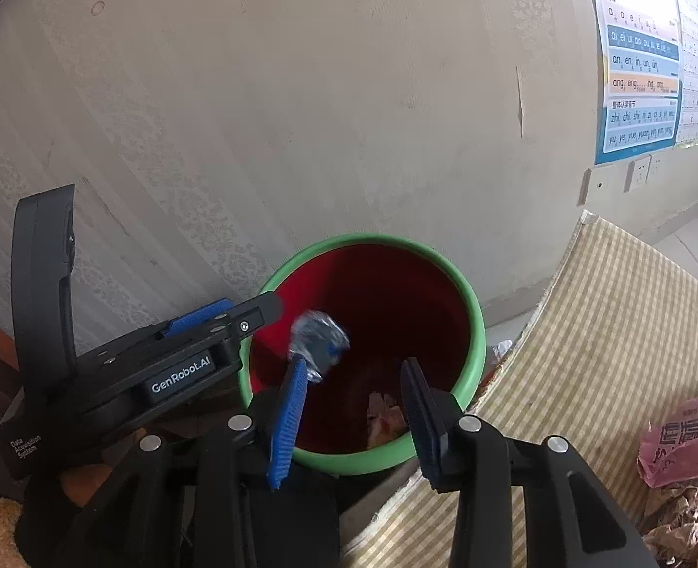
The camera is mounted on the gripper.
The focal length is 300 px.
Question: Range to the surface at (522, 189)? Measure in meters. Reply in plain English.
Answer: From the lens, the surface at (522, 189) is about 0.427 meters away.

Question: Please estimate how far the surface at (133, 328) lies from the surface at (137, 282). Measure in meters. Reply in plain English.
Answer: The 3D distance between the surface at (133, 328) and the surface at (137, 282) comes to 0.146 meters.

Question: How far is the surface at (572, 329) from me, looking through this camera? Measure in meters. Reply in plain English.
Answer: The depth of the surface at (572, 329) is 0.218 meters.

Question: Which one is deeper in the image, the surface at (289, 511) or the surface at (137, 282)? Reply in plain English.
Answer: Measured from the camera, the farther of the surface at (137, 282) and the surface at (289, 511) is the surface at (137, 282).

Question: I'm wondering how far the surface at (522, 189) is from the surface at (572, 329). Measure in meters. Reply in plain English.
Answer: A string stretched from the surface at (572, 329) to the surface at (522, 189) would measure 0.300 meters.

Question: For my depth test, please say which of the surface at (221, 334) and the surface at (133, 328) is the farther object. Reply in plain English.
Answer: In this photo, of the surface at (221, 334) and the surface at (133, 328), the more distant one is the surface at (133, 328).

